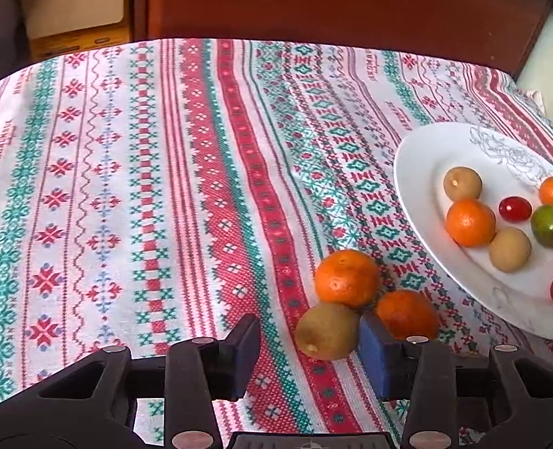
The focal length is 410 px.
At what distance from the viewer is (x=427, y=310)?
181 millimetres

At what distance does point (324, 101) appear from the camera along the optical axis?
12.39 inches

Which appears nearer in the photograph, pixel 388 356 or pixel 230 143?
pixel 388 356

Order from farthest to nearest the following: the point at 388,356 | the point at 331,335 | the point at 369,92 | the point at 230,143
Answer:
the point at 369,92 > the point at 230,143 > the point at 331,335 > the point at 388,356

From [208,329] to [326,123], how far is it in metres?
0.182

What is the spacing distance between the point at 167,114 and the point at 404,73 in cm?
23.9

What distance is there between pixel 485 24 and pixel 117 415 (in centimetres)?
47.4

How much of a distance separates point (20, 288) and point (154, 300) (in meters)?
0.073

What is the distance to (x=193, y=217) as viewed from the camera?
0.221 metres

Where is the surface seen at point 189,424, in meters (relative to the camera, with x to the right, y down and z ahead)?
(-0.016, 0.036, 0.067)

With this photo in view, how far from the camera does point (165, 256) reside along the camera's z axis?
0.666 feet

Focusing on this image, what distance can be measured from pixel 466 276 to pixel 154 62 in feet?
0.905

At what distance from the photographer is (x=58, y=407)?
2.59 inches

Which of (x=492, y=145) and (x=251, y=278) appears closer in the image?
(x=251, y=278)

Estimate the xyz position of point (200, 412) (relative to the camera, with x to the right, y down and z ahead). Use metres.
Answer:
(-0.015, 0.036, 0.071)

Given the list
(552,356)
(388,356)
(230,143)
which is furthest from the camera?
(230,143)

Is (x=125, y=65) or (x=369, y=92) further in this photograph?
(x=369, y=92)

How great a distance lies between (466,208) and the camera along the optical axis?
0.223 meters

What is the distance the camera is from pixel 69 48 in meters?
0.408

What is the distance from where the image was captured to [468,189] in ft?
0.806

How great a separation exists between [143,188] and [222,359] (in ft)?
0.506

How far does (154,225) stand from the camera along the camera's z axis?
0.214 meters

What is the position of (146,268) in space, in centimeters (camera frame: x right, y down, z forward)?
(-6.5, 2.2, 19.6)
